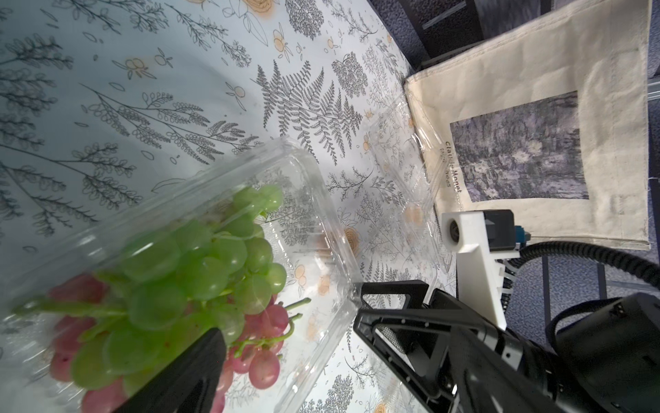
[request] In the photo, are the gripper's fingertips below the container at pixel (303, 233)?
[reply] yes
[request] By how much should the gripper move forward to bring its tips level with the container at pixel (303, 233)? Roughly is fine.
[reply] 133 mm
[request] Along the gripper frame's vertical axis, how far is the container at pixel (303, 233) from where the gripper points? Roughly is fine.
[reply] down 40 mm
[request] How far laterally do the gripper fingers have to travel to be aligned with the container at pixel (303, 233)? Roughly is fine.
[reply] left 29 mm
